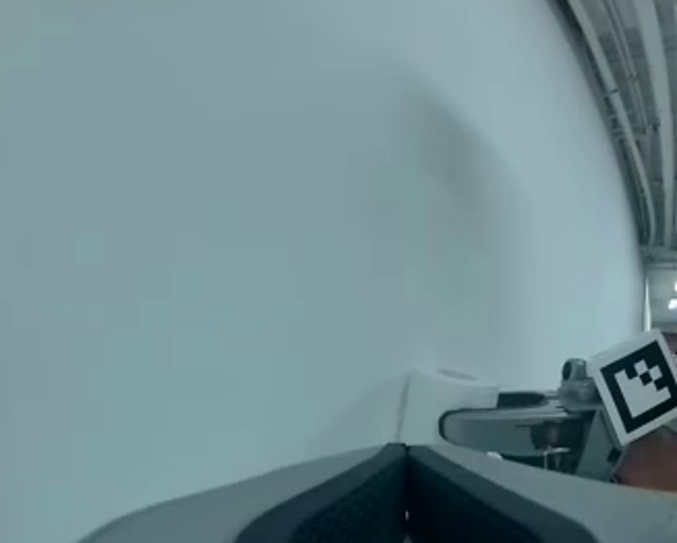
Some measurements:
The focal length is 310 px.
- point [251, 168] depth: 23 centimetres
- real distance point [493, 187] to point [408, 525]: 47 centimetres
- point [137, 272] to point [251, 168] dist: 10 centimetres
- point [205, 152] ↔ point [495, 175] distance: 42 centimetres
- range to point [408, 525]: 9 centimetres
